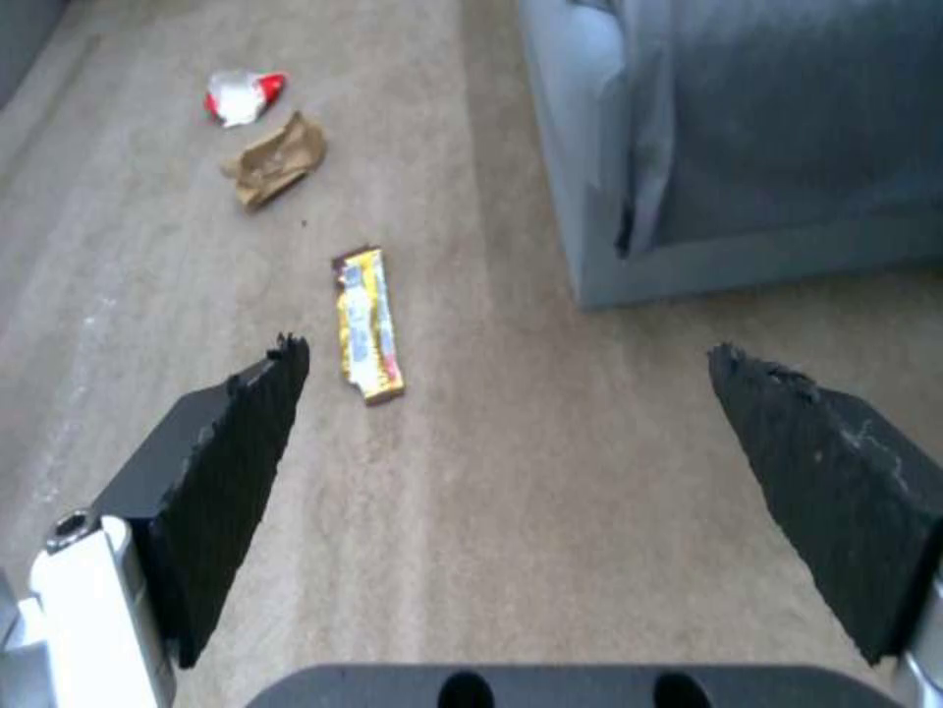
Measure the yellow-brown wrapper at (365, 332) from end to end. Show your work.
Real size ~ 20.9 cm
Edges: (351, 252), (377, 401)
Size in the image = sqrt((377 - 351)**2 + (401 - 252)**2) = 151 px
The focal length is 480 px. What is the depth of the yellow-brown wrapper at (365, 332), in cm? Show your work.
Depth = focal length * real size / size in the image = 480 * 20.9 / 151 = 66.4 cm
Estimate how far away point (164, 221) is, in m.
0.861
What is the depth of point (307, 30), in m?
1.145
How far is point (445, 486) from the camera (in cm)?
55.6
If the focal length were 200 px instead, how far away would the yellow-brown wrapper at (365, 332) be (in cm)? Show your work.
Depth = focal length * real size / size in the image = 200 * 20.9 / 151 = 27.7 cm
